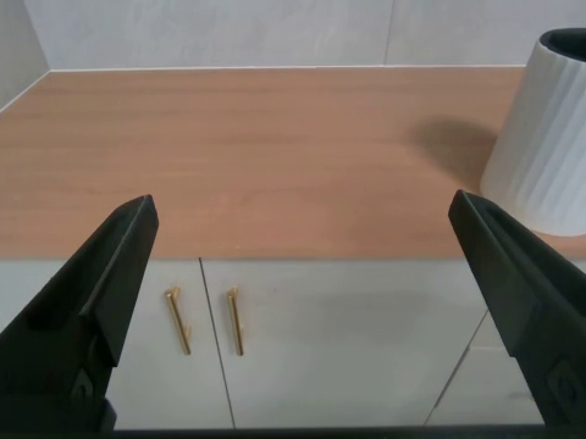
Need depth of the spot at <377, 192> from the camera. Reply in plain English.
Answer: The z-distance from the camera to the spot at <377, 192> is 0.561 meters.
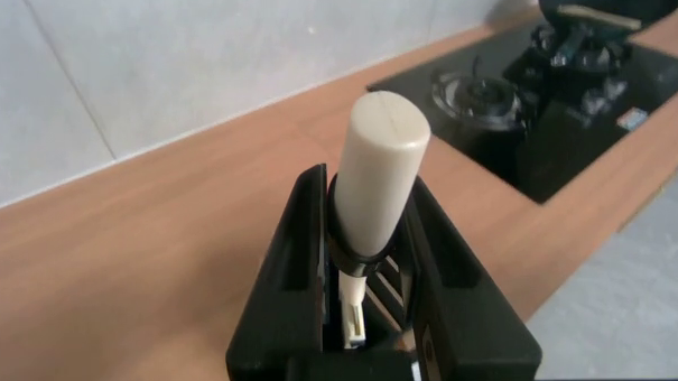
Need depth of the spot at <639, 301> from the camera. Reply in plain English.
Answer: The z-distance from the camera to the spot at <639, 301> is 1.385 meters.
